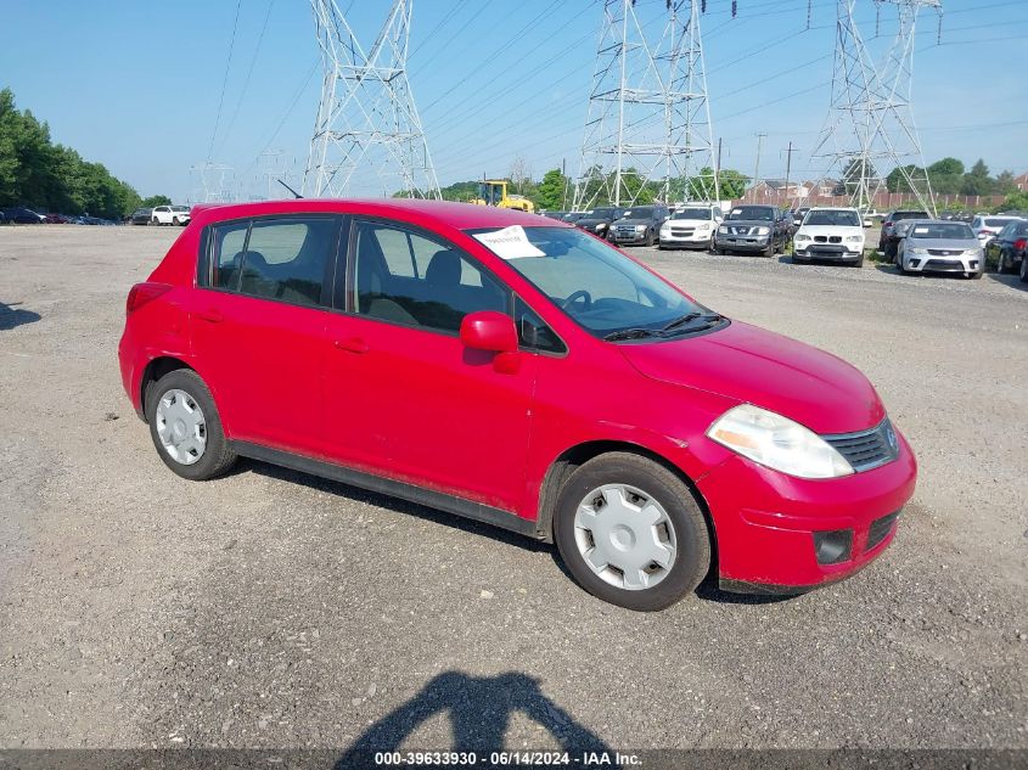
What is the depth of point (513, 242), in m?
4.156
